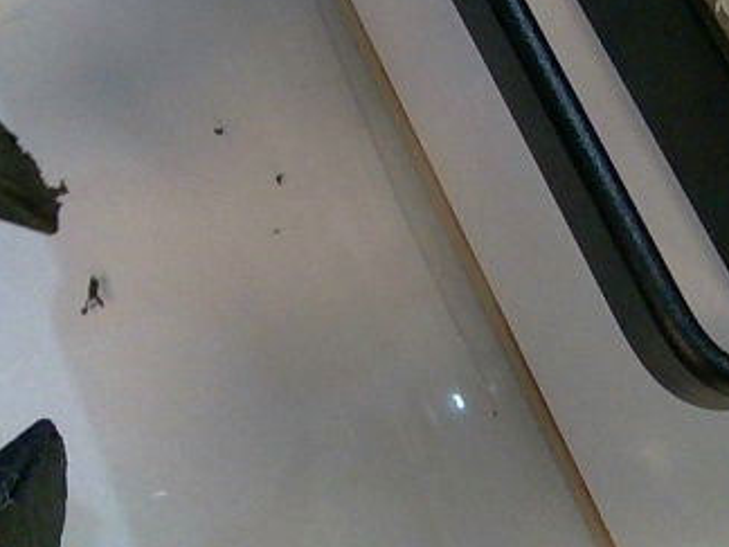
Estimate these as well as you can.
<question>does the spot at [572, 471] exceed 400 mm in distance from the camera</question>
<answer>Nope</answer>
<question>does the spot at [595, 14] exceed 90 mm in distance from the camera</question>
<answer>Yep</answer>
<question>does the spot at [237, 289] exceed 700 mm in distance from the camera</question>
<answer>Nope</answer>
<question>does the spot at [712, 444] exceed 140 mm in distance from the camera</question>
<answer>Yep</answer>
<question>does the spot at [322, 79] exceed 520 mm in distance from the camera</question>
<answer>Nope</answer>
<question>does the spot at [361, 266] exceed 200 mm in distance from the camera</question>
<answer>Yep</answer>
